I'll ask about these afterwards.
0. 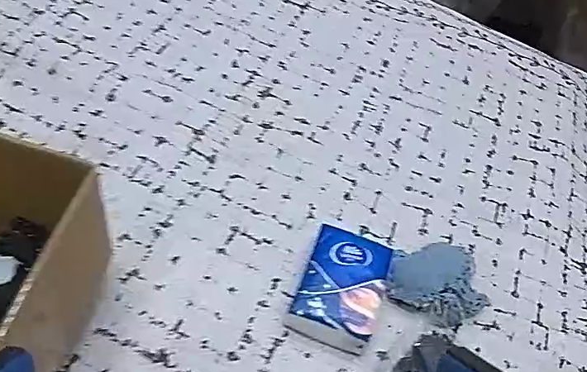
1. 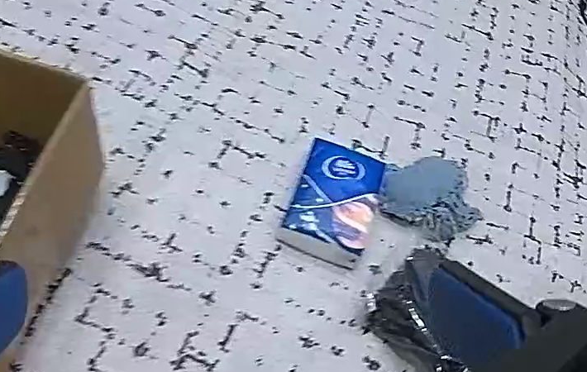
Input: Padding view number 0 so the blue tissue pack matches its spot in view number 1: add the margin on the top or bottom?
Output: bottom
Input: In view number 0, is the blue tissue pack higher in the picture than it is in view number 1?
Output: no
